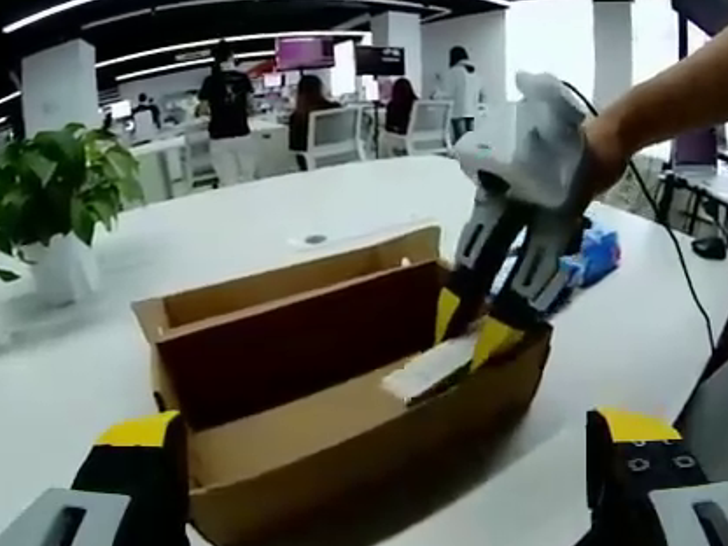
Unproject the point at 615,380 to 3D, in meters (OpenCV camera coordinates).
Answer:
(0.255, 0.115, 0.306)

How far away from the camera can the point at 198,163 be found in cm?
287.4

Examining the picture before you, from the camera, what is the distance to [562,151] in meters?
0.182

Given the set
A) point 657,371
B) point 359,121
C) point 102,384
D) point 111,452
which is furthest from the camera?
point 359,121

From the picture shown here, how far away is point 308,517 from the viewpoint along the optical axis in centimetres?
20.9

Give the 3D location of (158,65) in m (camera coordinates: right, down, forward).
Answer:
(-3.705, -3.552, 5.030)

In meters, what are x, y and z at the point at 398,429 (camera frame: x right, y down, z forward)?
(0.019, 0.094, 0.207)

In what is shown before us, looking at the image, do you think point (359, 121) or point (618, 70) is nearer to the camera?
point (359, 121)

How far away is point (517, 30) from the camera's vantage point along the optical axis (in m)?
4.579

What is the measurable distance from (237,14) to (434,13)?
11.942 feet

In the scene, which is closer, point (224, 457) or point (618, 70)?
point (224, 457)

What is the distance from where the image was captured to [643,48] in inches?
119.69

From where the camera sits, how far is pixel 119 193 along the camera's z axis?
0.547 meters

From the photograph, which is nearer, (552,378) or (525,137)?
(525,137)

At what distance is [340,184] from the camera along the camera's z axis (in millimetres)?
1015

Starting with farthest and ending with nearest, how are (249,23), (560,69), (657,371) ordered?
1. (249,23)
2. (560,69)
3. (657,371)

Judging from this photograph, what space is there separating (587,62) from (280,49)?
406.5 cm

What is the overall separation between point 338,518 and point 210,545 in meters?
0.099

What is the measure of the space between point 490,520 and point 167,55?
7.182 m

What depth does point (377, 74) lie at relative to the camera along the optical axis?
368.8 centimetres

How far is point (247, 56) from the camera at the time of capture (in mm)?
5554

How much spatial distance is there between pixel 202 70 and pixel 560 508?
280.89 inches

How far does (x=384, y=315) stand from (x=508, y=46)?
6234mm
